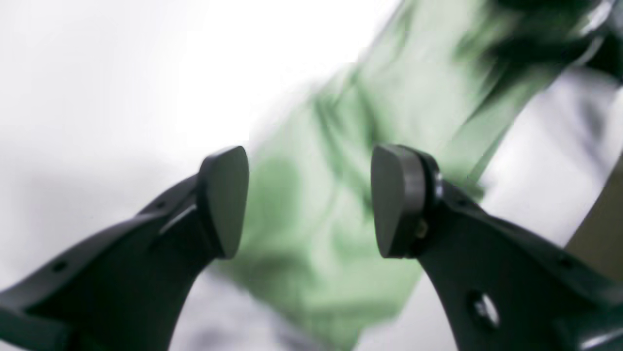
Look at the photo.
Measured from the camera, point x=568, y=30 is 9 in away.
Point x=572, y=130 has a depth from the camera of 10 in.
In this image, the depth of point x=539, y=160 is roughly 10 in.
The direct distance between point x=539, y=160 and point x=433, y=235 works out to 10 in.
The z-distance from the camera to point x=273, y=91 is 8 in.
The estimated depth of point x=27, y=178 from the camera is 8 in.
